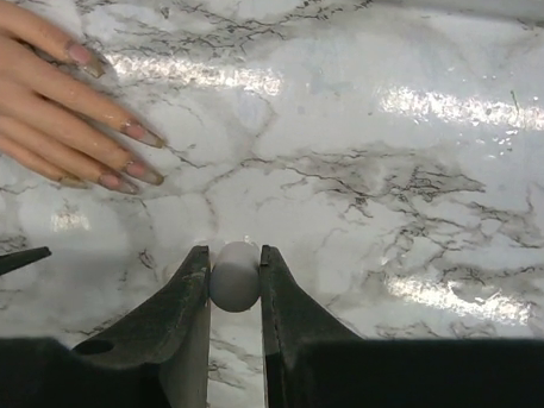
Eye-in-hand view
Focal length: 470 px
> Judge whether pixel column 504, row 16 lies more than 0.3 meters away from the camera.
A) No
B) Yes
A
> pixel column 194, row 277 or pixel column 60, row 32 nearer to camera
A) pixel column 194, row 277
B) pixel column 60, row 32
A
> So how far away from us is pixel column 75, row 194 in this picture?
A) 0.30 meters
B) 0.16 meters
A
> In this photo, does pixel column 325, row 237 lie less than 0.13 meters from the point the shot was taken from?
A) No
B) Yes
A
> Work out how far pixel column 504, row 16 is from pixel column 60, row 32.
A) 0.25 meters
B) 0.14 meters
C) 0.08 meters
A
